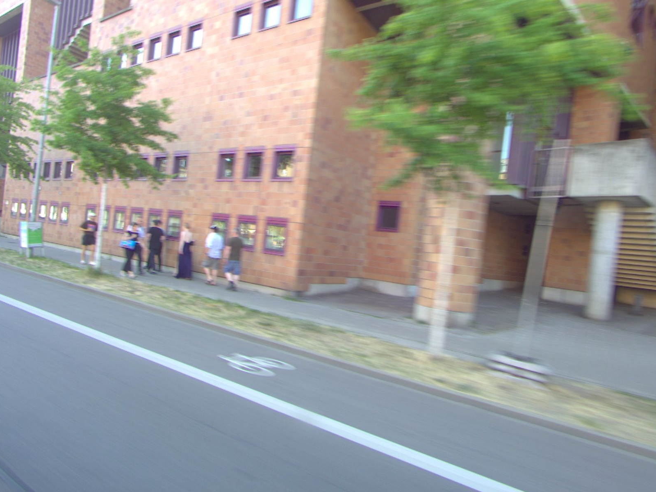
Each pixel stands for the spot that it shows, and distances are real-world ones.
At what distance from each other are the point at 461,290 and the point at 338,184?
16.7 feet

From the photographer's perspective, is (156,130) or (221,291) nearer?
(221,291)

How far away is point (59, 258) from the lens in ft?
51.9

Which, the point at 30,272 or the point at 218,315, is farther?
the point at 30,272

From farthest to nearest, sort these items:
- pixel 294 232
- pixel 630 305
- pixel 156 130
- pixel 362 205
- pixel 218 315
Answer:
pixel 630 305 → pixel 362 205 → pixel 156 130 → pixel 294 232 → pixel 218 315

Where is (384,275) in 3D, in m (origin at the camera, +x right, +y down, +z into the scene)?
(1.90, 0.96, 13.47)

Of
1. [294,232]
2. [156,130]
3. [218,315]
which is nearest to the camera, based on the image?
[218,315]

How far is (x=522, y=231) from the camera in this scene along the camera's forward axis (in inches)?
722

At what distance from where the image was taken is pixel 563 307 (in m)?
13.6

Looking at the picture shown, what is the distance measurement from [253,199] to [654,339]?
11138mm

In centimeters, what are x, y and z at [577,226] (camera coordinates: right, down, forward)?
(914, -70, 1459)

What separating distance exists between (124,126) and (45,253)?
8623 mm

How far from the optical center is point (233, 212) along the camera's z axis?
41.4 feet

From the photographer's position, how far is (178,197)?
1426cm

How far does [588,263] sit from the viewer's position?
1420 cm

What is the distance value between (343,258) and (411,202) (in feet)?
9.27

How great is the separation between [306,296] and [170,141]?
6159 mm

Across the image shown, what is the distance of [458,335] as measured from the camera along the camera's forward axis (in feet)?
27.4

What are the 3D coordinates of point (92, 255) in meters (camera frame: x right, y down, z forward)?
(-8.17, 0.31, 14.31)

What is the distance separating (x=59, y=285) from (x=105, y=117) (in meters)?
4.47

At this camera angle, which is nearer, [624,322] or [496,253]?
[624,322]

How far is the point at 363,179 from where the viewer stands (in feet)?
44.4

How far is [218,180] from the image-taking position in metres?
13.1
